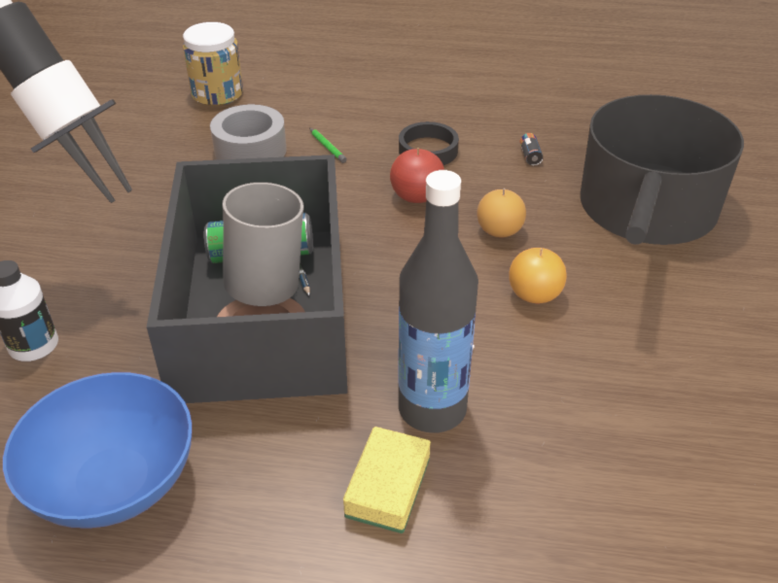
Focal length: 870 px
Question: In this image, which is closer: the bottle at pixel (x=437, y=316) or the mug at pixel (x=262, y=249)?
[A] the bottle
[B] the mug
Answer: [A]

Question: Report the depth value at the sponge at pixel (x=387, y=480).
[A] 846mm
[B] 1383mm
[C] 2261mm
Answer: [A]

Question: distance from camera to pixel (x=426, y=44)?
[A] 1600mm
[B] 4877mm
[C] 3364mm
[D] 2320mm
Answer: [A]

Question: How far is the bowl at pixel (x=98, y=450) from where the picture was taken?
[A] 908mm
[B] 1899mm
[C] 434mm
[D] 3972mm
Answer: [A]

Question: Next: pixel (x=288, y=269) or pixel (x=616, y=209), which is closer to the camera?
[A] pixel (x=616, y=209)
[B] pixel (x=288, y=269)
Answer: [B]

